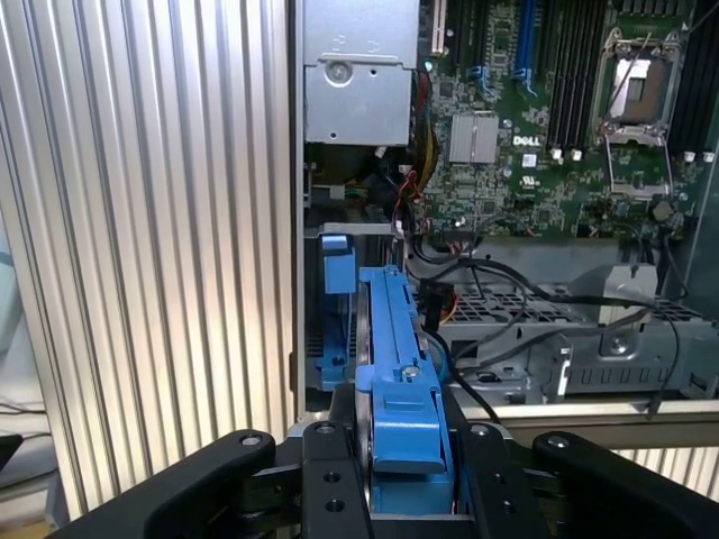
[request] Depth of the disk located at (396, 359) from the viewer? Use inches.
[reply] It's 5.9 in away.
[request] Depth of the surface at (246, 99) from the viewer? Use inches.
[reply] It's 16.3 in away.
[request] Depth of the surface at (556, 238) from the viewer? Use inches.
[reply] It's 18.4 in away.
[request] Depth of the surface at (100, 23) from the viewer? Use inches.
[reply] It's 15.2 in away.
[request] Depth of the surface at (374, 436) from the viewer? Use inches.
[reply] It's 4.5 in away.
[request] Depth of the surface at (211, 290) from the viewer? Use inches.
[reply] It's 18.2 in away.
